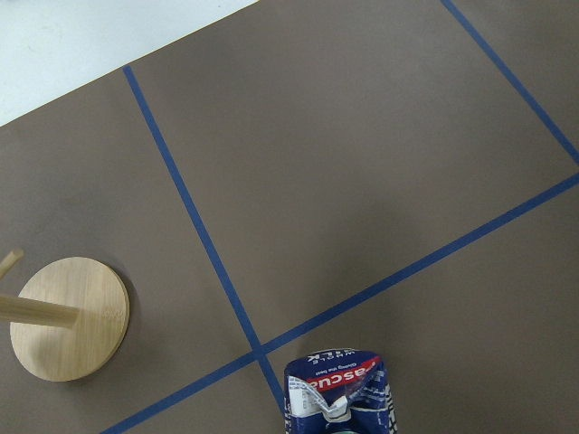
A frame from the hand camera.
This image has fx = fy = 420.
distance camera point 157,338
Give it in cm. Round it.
About 44 cm
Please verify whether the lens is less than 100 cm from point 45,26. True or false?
True
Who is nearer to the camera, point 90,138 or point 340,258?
Point 340,258
